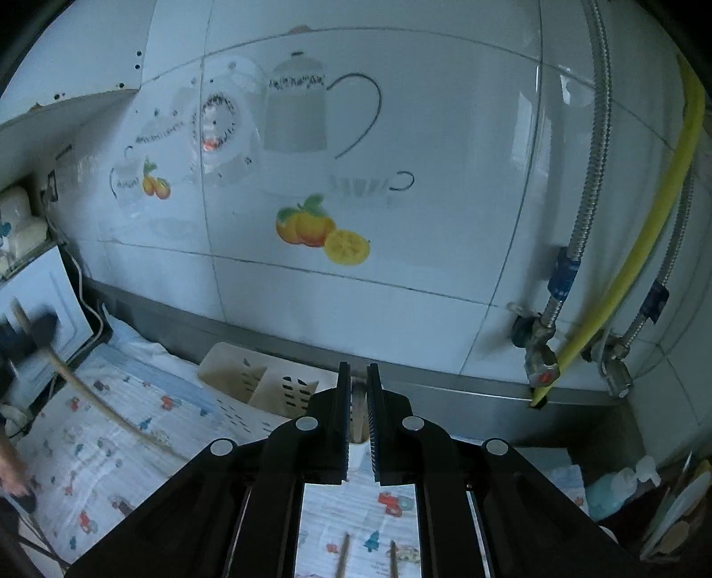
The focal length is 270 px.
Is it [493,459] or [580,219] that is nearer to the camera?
[493,459]

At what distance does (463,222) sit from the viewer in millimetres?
224

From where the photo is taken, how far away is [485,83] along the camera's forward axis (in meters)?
0.150

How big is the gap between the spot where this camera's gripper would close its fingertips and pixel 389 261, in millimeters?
157

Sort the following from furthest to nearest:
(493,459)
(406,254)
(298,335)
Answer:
1. (298,335)
2. (406,254)
3. (493,459)

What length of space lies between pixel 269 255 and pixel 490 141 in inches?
9.82

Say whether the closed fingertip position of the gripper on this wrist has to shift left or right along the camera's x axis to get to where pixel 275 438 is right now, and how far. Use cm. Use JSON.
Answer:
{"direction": "left", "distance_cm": 2.4}

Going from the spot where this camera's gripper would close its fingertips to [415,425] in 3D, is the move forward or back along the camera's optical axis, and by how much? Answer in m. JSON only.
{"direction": "back", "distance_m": 0.050}

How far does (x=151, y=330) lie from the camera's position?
0.412m

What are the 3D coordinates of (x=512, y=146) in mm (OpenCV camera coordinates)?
(132, -131, 174)

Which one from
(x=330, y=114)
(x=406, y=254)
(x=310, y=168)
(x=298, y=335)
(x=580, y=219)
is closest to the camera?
(x=580, y=219)

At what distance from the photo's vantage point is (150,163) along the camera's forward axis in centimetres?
25.0

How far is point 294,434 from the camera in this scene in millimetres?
72

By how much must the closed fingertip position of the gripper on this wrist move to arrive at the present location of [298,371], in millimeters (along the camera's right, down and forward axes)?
(-63, 39, 160)

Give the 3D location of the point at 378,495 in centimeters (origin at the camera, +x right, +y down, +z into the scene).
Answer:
(2.9, 24.6, 28.5)

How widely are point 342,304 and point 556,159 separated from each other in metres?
0.267

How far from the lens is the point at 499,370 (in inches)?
11.99

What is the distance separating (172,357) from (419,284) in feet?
1.359

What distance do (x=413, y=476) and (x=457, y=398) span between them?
0.921 feet

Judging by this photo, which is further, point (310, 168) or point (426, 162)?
point (310, 168)

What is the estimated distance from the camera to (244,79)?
0.601ft

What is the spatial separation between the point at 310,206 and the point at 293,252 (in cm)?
5.6

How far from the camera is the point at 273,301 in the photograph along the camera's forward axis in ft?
1.066

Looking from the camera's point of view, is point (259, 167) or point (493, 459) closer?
point (493, 459)

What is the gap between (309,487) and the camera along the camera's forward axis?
28.8 cm

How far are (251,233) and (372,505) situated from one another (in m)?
0.357

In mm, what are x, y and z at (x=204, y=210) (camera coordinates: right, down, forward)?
(-177, -108, 275)
